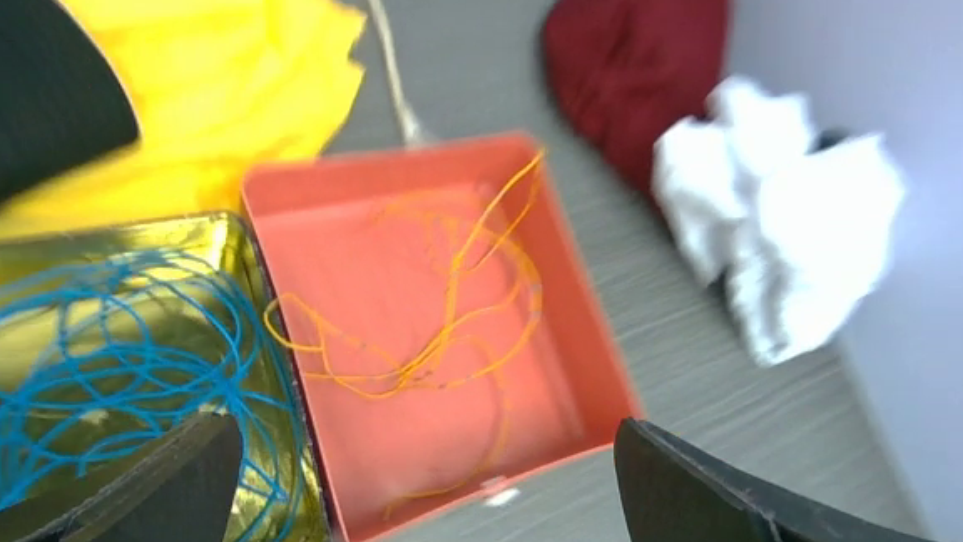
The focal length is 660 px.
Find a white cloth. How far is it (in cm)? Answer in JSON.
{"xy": [783, 216], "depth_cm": 42.3}
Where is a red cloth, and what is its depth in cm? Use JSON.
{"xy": [634, 34], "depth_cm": 50.4}
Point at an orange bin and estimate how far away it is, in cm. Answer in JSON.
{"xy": [360, 233], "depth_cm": 41.0}
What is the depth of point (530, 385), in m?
0.426
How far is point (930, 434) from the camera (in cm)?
53.7
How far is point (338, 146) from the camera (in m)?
0.422
